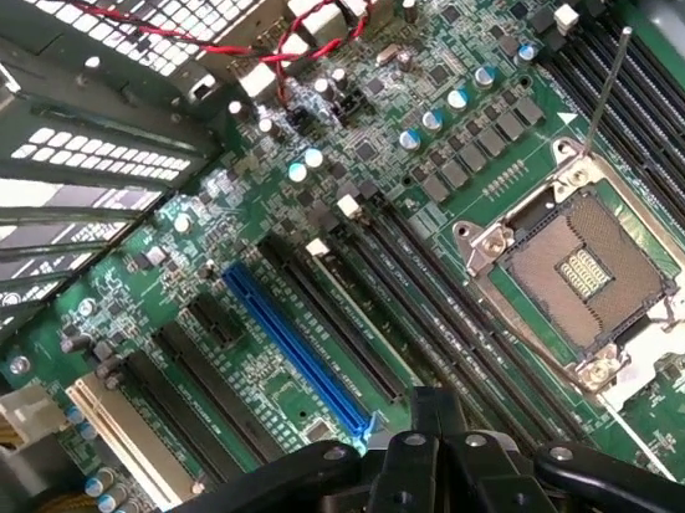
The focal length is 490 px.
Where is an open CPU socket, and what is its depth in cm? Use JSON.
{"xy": [584, 271], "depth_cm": 21.2}
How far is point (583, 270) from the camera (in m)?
0.212
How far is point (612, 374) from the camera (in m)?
0.207
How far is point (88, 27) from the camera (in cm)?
13.5
